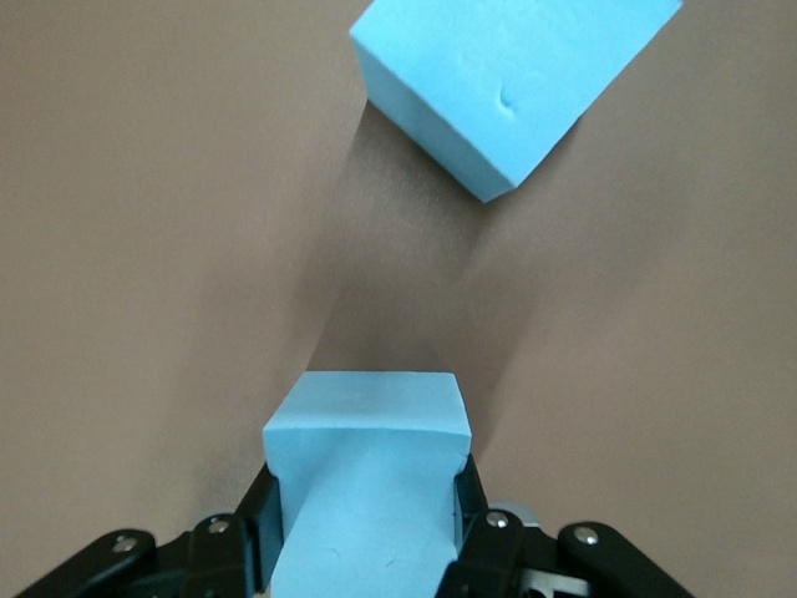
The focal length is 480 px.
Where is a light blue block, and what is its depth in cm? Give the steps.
Pixel: (369, 447)
Edges: (280, 485), (452, 485)
Size in the image = 452 − 280 = 172 px
Actual size ≈ 4.9 cm
Depth = focal length × actual size ÷ size in the image = 480 × 4.9 ÷ 172 = 13.7 cm
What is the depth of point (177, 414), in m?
0.196
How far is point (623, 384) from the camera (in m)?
0.193
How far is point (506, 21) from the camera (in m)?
0.122
